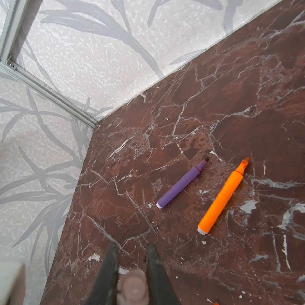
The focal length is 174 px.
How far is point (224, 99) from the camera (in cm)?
33.4
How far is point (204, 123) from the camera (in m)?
0.35
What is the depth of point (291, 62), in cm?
27.3
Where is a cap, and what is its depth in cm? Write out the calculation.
Pixel: (133, 286)
Edges: (117, 287), (148, 287)
Size in pixels = 148 - 117 = 31 px
Actual size ~ 1.1 cm
Distance = focal length * actual size / size in pixels = 174 * 1.1 / 31 = 6.2 cm
